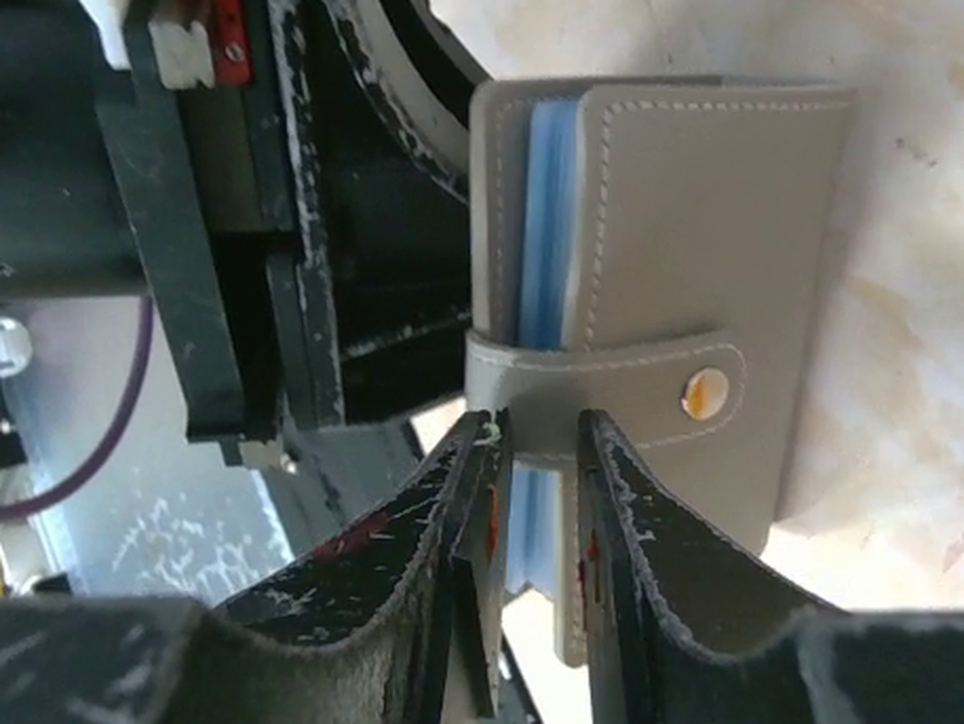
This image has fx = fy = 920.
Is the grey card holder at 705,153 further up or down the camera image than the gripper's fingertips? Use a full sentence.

In the camera image, the grey card holder at 705,153 appears further up.

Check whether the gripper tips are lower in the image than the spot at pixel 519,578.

No.

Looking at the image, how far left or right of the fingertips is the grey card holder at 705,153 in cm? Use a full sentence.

The lateral shift required before the jaws line up with the grey card holder at 705,153 is 2.9 centimetres right.

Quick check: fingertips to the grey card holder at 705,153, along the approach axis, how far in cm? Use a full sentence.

Along where the gripper points, the separation between its tips and the grey card holder at 705,153 is 3.9 centimetres.

